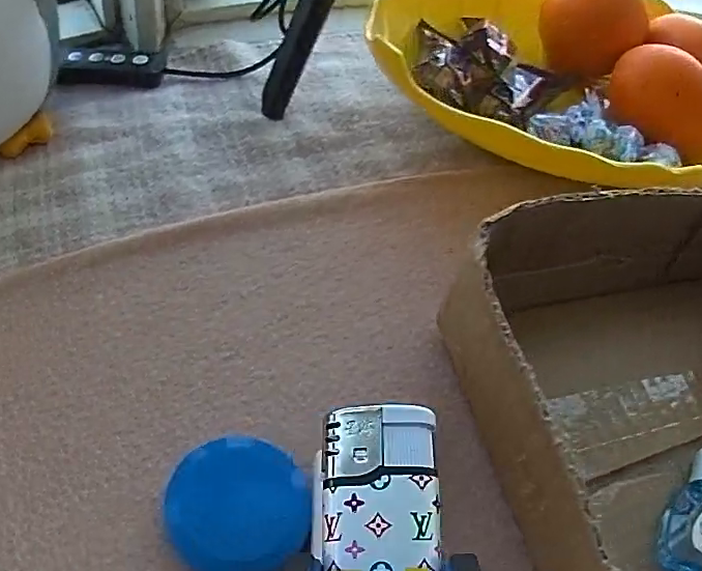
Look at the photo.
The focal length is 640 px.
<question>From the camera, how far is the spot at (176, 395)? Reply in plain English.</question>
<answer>The spot at (176, 395) has a depth from the camera of 22.7 cm.</answer>
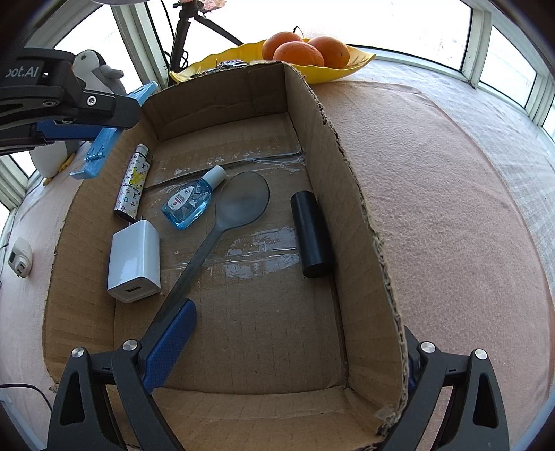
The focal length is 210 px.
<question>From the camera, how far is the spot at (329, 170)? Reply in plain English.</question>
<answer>The spot at (329, 170) has a depth from the camera of 10.4 cm.</answer>
